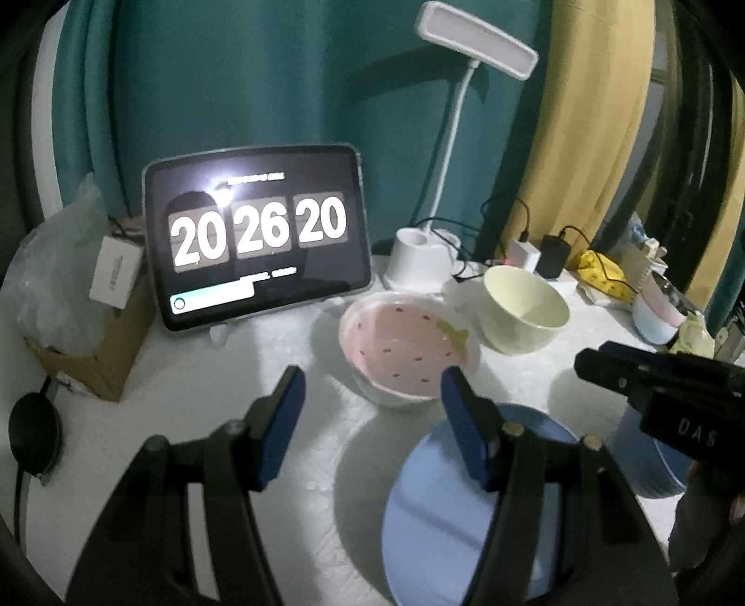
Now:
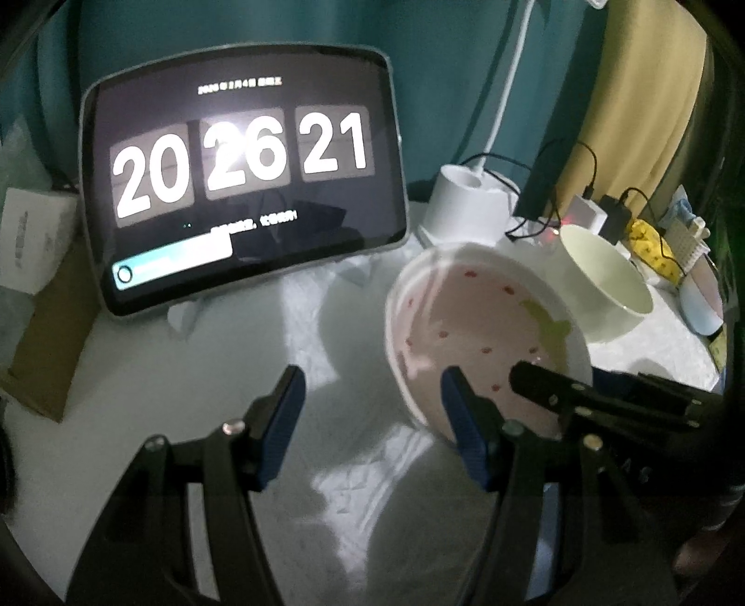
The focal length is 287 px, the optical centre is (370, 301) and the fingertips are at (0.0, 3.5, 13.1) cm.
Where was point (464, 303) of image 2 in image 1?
[398, 327]
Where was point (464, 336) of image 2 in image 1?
[402, 349]
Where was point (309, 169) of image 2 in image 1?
[303, 240]
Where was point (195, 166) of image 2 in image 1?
[229, 235]
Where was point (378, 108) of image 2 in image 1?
[350, 193]
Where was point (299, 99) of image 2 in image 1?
[296, 189]
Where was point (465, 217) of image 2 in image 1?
[414, 267]
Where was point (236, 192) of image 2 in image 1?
[256, 254]
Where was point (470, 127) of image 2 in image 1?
[421, 195]
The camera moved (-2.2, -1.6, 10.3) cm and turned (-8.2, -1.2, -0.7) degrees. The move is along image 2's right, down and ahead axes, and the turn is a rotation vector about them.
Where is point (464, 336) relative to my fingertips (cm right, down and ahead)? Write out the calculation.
Same point in image 1: (402, 349)
Lens distortion: small
Corrected for the turn = (402, 349) rotated by (8.2, 1.2, 0.7) degrees = (407, 308)
Disparity in x = 407 - 464 = -57 px
Pixels from centre = 407 - 370 = 37 px
Depth = (focal length * move right - pixels from centre * move ahead) / disparity = (287 * (-2.2) - 37 * 10.3) / (-57) = (-631.4 - 381.1) / (-57) = -1012.5 / (-57) = 17.8 cm
Right of the camera: about 6.1 cm
Down from the camera: about 2.3 cm
From the fingertips = (right, down, depth) - fingertips = (6.1, 2.3, 17.8) - (0.0, 3.5, 13.1) = (6.1, -1.2, 4.7) cm
Would closing now pinch that exact spot? no
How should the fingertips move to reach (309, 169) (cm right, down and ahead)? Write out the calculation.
Same point in image 1: (303, 240)
Lens distortion: too large to triangulate
Depth by eye: about 18.4 cm
Right of the camera: about -4.3 cm
Down from the camera: about -9.2 cm
From the fingertips = (right, down, depth) - fingertips = (-4.3, -9.2, 18.4) - (0.0, 3.5, 13.1) = (-4.3, -12.7, 5.3) cm
Would closing now pinch that exact spot? no
